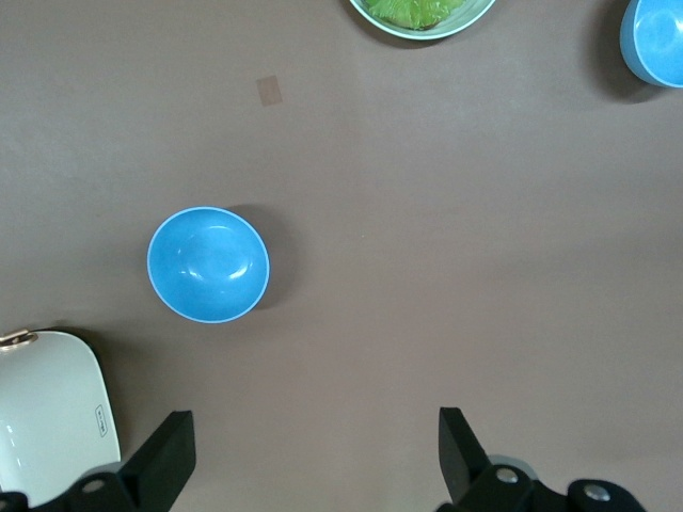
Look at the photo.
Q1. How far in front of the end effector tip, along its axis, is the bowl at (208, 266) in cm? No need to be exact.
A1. 34

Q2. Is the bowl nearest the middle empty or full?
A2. Empty

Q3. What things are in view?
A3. Two blue bowls, a pale green dish with something leafy and green, a glossy white object with a metallic part, black gripper parts

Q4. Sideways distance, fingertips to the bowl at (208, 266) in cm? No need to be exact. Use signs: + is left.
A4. 16

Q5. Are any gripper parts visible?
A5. Yes, black ones at the bottom

